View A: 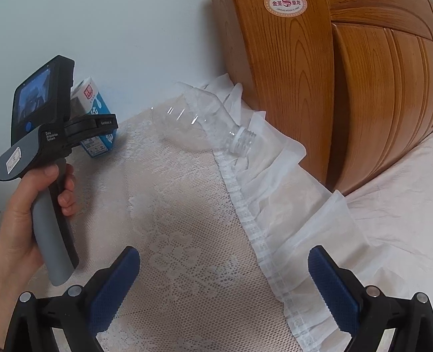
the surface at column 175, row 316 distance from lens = 14.0 cm.
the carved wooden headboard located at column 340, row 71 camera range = 22.9 cm.
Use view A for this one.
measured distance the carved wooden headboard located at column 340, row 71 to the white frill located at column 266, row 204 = 22.8 cm.
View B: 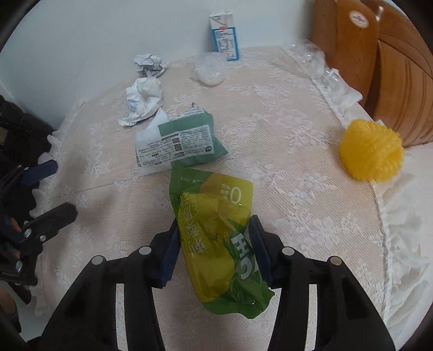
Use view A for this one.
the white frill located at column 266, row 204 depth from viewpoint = 18.1 cm.
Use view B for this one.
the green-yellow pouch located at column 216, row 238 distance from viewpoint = 9.6 cm.
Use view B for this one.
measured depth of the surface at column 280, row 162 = 16.5 cm.
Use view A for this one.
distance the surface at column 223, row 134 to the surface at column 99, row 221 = 18.2 cm.
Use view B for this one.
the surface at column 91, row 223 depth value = 17.6 cm.
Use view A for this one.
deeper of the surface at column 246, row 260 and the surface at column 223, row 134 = The surface at column 223, row 134.
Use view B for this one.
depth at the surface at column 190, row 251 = 9.3 cm.
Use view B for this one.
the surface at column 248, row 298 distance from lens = 7.9 cm.
